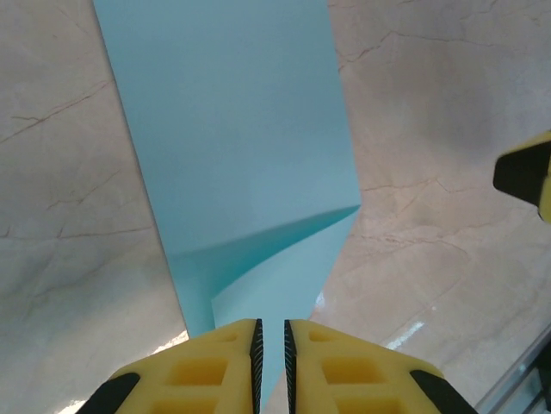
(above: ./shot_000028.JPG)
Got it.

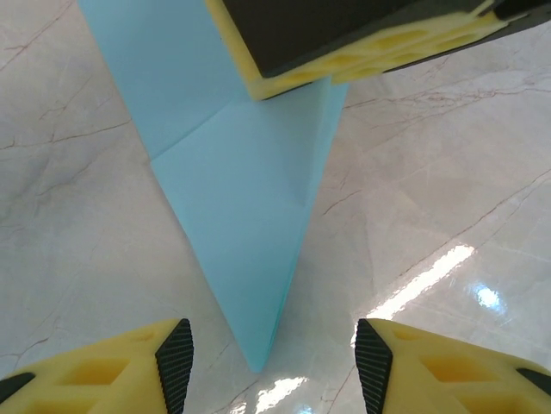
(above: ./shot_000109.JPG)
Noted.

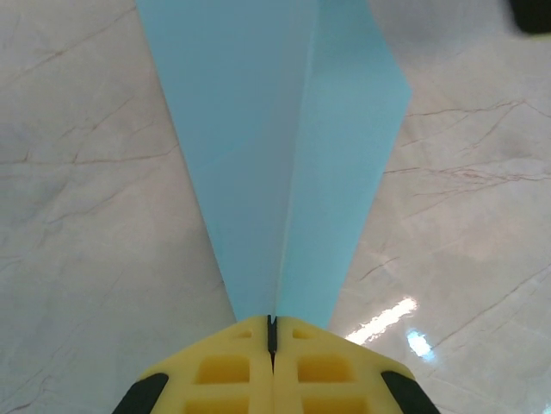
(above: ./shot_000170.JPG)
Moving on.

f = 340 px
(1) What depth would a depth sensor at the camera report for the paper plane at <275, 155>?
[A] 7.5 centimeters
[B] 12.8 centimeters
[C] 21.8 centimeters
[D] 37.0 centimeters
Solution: [B] 12.8 centimeters
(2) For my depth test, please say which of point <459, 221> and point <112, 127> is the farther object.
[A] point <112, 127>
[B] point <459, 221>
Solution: [B] point <459, 221>
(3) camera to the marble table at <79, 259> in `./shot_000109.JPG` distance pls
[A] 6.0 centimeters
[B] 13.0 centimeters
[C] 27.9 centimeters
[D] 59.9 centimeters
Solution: [B] 13.0 centimeters
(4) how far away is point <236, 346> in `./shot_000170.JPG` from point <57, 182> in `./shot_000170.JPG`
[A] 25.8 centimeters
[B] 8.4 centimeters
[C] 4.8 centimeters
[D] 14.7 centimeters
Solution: [B] 8.4 centimeters
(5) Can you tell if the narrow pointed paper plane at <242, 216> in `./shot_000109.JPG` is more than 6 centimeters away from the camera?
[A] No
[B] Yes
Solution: [B] Yes
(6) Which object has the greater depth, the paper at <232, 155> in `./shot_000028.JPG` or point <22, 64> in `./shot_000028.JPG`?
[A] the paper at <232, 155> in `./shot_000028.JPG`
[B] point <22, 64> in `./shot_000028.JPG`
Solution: [A] the paper at <232, 155> in `./shot_000028.JPG`
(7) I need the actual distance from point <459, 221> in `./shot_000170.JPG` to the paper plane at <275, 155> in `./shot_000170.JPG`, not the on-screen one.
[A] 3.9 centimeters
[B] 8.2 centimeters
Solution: [B] 8.2 centimeters
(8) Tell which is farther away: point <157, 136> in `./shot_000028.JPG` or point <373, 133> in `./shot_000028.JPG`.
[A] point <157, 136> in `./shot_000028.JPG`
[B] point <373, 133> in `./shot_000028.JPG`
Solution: [B] point <373, 133> in `./shot_000028.JPG`
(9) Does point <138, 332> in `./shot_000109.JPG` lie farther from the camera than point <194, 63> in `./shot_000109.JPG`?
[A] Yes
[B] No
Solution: [B] No
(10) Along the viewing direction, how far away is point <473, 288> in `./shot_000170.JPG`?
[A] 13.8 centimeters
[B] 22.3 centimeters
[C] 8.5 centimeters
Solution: [A] 13.8 centimeters
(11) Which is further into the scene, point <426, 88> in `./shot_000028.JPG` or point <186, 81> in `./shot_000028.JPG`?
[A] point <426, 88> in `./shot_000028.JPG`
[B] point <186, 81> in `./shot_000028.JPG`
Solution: [A] point <426, 88> in `./shot_000028.JPG`
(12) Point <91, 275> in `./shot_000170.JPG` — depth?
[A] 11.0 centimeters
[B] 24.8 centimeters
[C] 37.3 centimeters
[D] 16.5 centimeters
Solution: [A] 11.0 centimeters
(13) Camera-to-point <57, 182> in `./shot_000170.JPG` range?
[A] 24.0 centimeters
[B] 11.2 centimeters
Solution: [B] 11.2 centimeters
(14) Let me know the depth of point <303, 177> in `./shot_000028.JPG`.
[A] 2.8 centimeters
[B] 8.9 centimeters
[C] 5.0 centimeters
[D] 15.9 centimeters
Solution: [D] 15.9 centimeters
